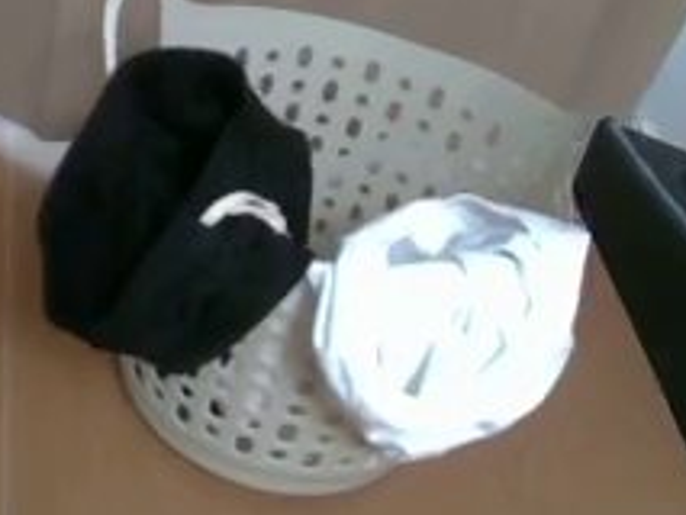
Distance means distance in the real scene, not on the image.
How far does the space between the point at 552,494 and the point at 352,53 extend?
488 millimetres

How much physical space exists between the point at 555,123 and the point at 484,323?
0.29 metres

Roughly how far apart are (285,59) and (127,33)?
209 millimetres

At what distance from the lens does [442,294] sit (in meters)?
0.79

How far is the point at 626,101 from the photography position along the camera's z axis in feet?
4.77

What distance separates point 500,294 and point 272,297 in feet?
0.54

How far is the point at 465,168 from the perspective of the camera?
1.10 metres

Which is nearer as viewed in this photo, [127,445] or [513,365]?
[513,365]

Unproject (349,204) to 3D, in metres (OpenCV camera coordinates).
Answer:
(0.003, -0.059, 1.161)

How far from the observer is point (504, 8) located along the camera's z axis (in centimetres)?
133.3

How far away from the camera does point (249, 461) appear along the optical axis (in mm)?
969

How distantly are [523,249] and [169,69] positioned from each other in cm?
30.0

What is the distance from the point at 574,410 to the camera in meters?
1.22

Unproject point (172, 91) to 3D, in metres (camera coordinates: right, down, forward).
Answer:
(-0.136, -0.133, 0.823)

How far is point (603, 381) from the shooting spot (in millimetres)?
1270

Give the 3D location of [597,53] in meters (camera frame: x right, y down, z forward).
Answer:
(0.315, -0.264, 1.419)

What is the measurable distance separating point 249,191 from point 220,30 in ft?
1.02

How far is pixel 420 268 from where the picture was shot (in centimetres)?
78.7

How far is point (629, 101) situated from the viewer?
1.46 metres

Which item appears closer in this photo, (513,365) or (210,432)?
(513,365)

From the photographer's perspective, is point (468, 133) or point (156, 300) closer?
point (156, 300)
